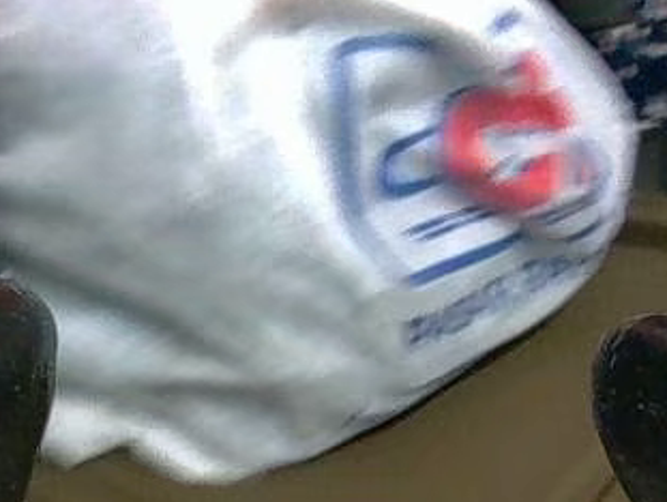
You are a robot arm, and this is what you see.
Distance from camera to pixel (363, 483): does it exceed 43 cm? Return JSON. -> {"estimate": false}
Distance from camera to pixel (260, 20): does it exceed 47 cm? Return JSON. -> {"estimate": false}
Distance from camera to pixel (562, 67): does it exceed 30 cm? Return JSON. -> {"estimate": true}
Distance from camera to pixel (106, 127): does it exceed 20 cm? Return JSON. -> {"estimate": true}
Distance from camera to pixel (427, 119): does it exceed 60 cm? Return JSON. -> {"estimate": false}
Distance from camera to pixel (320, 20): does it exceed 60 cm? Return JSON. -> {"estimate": false}
